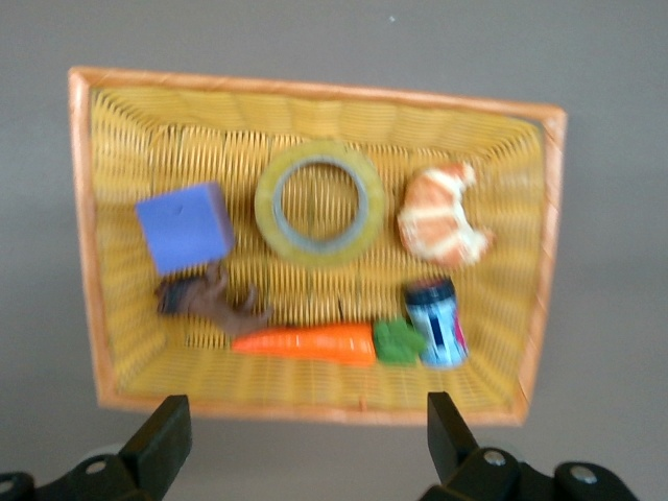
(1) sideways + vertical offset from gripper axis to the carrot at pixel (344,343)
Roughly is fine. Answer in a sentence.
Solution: The in-plane displacement from the gripper axis to the carrot at pixel (344,343) amounts to 2 centimetres right and 6 centimetres down.
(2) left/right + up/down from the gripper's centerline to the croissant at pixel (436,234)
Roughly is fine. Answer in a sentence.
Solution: Lining the jaws up with the croissant at pixel (436,234) requires a translation of 10 centimetres right and 5 centimetres up.
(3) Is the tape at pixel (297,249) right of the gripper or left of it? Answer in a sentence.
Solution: The tape is positioned to the gripper's left.
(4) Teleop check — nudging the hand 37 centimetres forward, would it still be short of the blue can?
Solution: no
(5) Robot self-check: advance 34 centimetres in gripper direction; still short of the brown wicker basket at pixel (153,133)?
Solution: no
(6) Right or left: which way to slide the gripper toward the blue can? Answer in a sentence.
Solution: Relative to my fingers, the blue can is on my right.
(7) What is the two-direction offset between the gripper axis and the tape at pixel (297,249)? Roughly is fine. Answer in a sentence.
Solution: To center the tape at pixel (297,249) on the tool axis, the gripper moves 2 centimetres left and 4 centimetres up.
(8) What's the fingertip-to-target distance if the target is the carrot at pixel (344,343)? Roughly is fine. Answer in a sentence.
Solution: Measured at the fingertips, my distance to the carrot is 23 centimetres.
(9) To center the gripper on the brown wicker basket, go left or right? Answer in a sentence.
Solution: To reach the brown wicker basket, the hand has to go left.
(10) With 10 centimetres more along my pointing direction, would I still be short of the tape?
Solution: yes
